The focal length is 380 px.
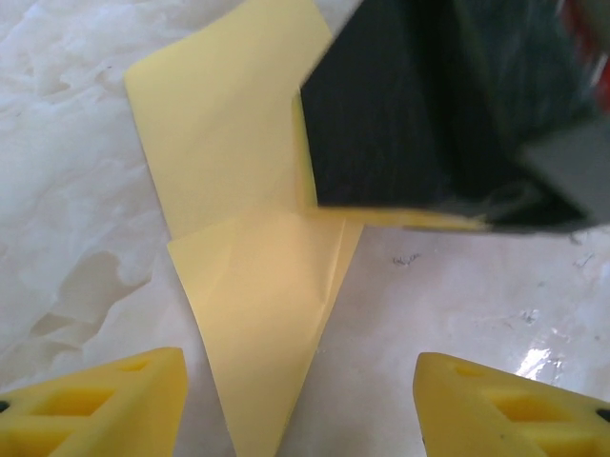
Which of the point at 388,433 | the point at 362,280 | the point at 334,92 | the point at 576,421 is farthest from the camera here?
the point at 362,280

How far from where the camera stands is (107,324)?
0.467 feet

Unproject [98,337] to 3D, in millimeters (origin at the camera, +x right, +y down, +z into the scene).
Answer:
(-75, 40, 140)

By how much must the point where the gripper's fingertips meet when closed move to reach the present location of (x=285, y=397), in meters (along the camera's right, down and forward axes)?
(-0.006, 0.026, 0.042)

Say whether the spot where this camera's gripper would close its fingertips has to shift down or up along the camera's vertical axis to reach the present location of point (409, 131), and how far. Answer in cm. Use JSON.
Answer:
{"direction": "up", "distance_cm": 5.2}

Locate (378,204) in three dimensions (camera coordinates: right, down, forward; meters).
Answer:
(0.016, -0.005, 0.073)

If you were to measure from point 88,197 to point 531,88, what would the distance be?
16.8 cm

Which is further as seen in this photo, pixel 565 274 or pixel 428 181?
pixel 565 274

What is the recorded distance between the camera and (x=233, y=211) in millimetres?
162

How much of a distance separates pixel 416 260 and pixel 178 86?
0.463 feet

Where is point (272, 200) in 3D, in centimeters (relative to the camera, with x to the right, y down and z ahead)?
(-1.2, -1.4, 16.5)

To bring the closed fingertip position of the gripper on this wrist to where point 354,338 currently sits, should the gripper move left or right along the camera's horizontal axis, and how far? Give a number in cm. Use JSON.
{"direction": "right", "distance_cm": 2.1}

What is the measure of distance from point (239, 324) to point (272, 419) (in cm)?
3.6

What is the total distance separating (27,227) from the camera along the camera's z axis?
0.154 m

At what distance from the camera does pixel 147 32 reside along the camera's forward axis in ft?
0.652

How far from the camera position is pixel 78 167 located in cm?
16.6

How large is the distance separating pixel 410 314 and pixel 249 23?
0.567ft

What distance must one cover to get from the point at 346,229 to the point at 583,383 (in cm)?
10.9

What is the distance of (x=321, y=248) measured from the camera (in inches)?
6.23

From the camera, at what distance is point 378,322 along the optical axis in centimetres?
14.9

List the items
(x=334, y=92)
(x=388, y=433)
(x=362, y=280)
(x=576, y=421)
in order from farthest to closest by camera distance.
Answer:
1. (x=362, y=280)
2. (x=388, y=433)
3. (x=334, y=92)
4. (x=576, y=421)

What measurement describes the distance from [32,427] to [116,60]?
18.6cm

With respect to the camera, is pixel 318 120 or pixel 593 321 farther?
pixel 593 321

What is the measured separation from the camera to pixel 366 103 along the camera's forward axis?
74 mm

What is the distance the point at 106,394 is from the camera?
70 millimetres

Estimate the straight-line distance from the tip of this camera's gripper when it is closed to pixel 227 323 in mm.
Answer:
58

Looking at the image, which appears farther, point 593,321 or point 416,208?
point 593,321
